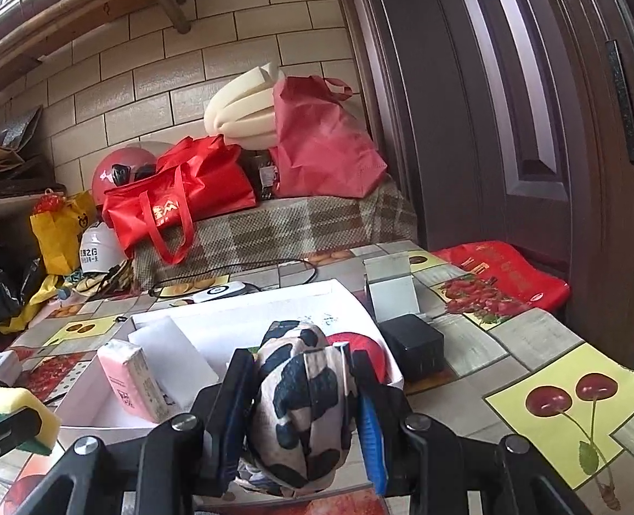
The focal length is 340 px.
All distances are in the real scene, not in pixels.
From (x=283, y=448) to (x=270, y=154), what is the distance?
0.92m

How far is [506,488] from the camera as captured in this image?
0.05 meters

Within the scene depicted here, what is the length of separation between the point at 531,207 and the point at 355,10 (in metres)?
0.74

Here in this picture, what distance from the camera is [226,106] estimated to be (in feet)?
2.61

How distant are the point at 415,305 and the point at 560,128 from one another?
0.44 metres

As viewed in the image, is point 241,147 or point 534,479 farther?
point 241,147

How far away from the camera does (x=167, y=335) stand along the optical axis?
30.0 cm

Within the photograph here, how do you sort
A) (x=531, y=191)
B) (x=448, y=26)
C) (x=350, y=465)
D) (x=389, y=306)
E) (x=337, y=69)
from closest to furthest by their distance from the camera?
(x=350, y=465) → (x=389, y=306) → (x=531, y=191) → (x=448, y=26) → (x=337, y=69)

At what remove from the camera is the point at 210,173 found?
2.499 feet

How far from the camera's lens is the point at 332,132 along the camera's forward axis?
29.81 inches

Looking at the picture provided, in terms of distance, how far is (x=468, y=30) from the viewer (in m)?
0.63

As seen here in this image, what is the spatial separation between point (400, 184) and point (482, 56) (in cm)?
41.0

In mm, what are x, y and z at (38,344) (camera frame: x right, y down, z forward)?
(-525, 159, 462)

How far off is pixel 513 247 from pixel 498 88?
14.39 inches

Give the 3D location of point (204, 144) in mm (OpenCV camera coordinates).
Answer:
(-282, -288, 789)

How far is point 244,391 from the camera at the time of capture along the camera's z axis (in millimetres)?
92

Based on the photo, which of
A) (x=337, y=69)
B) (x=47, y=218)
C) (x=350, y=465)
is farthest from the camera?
(x=337, y=69)

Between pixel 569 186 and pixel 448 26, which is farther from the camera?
pixel 448 26

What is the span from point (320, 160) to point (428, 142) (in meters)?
0.27

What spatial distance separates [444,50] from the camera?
0.71 meters

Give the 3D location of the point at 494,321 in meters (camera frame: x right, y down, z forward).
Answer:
(0.189, 0.066, 0.319)

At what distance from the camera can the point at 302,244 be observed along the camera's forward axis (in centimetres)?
79.7

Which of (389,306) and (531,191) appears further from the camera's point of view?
(531,191)
